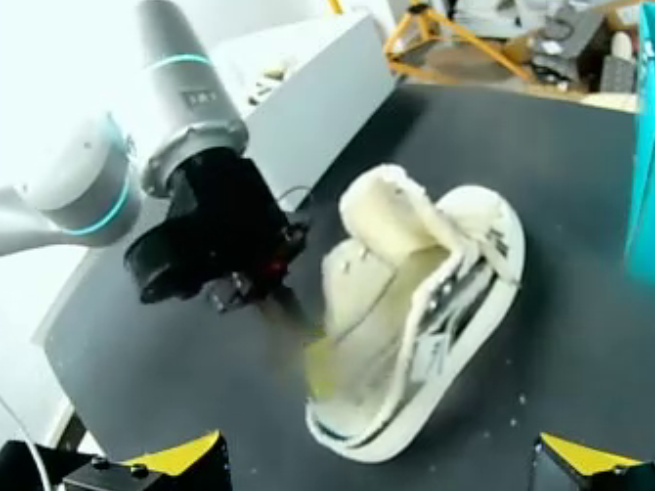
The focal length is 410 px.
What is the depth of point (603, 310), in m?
0.31
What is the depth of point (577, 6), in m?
1.51
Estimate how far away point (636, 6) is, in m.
1.17
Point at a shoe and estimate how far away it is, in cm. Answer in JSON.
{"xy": [456, 278], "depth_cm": 28.5}
